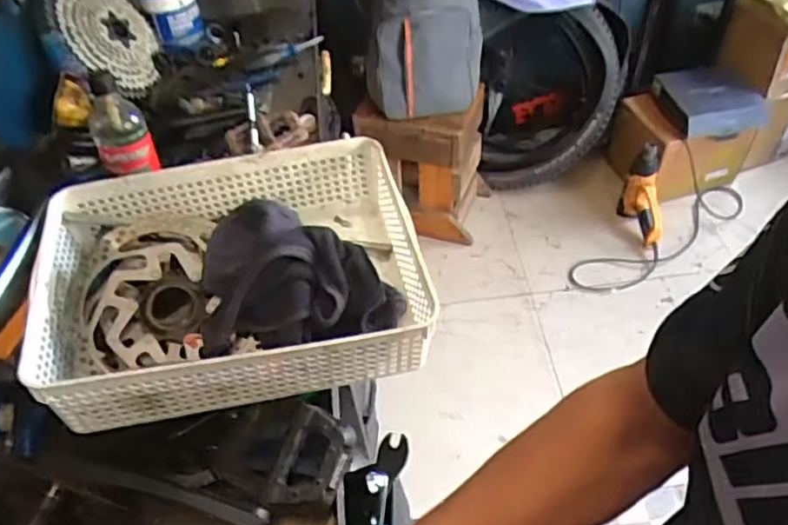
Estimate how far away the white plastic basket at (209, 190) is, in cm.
59.4
